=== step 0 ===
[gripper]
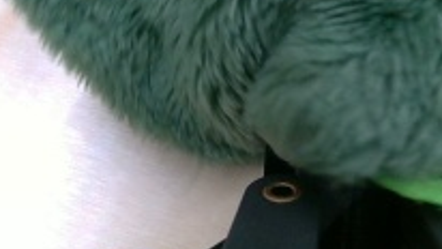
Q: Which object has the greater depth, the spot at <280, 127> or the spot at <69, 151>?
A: the spot at <69, 151>
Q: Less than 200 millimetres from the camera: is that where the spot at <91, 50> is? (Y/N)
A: Y.
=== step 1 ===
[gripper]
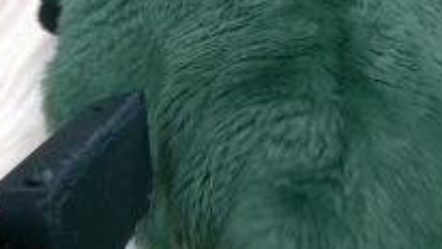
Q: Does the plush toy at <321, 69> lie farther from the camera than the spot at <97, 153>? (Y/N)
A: Y.
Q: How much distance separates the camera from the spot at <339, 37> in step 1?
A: The camera is 101 millimetres from the spot at <339, 37> in step 1.
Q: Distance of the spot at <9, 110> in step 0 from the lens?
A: It's about 119 millimetres away.
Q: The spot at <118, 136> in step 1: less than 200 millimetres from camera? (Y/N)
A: Y.
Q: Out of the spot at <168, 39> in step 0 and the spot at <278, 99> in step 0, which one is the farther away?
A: That would be the spot at <168, 39> in step 0.
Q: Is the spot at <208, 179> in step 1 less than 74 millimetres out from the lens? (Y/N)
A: N.
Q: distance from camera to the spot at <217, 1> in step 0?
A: The camera is 85 millimetres from the spot at <217, 1> in step 0.
